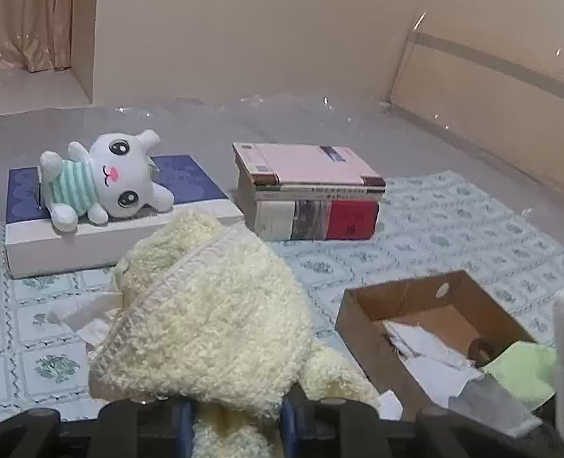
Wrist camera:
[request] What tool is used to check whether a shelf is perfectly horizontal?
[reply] A spirit level
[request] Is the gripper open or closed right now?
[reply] Partly open, around the fluffy cloth
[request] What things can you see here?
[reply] Plush toy, blue and white box, books, fluffy cloth, cardboard box with cloths
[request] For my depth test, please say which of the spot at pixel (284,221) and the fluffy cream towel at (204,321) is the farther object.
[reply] the spot at pixel (284,221)
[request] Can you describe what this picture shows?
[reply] A robot gripper is at a fluffy pale yellow cloth above a patterned surface, with a plush toy on a box, a stack of books and an open cardboard box around it.
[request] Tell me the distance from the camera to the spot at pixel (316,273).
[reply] 69.1 cm
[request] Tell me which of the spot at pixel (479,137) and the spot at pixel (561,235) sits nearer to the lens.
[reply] the spot at pixel (561,235)
